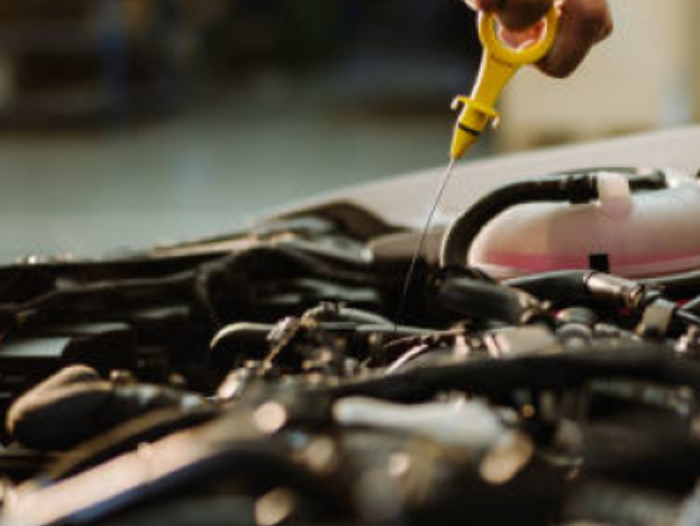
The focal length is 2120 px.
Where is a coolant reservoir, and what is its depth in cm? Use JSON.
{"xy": [615, 234], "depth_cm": 134.4}
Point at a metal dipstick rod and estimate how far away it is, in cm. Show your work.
Pixel: (481, 108)
Opposite edges: (394, 321), (554, 7)
Size in pixels = √((554 − 394)² + (321 − 7)²) = 352 px
Real size ≈ 23.3 cm
Depth = focal length × real size ÷ size in pixels = 2120 × 23.3 ÷ 352 = 140.3 cm
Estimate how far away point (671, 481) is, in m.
0.954
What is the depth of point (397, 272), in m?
1.515
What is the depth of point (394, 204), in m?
1.692
